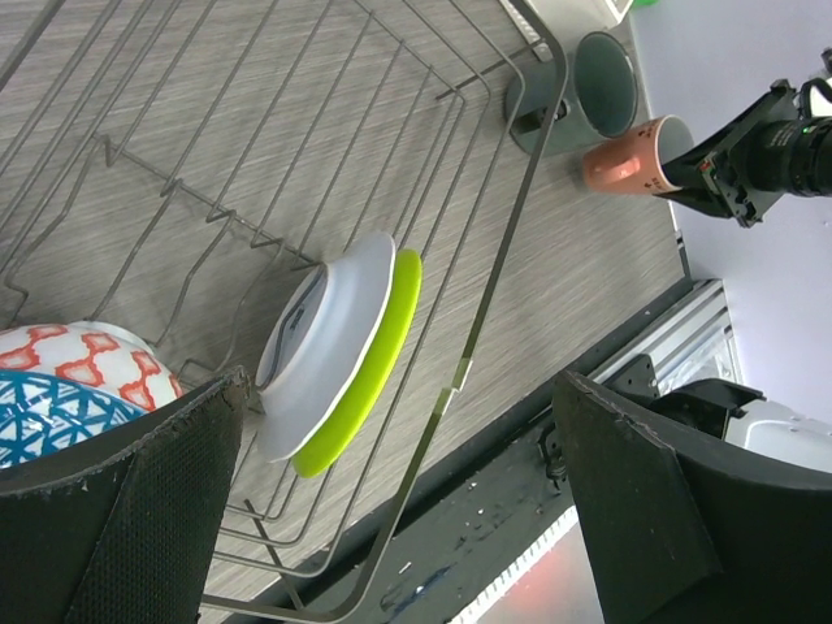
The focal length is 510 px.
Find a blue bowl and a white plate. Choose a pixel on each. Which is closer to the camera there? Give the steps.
Blue bowl: at (50, 412), depth ≈ 18.6 cm
White plate: at (330, 330), depth ≈ 25.9 cm
Compare the depths: 18.6 < 25.9
Closer: blue bowl
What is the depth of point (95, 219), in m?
0.303
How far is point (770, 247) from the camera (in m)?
0.657
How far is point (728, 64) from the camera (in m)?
0.607
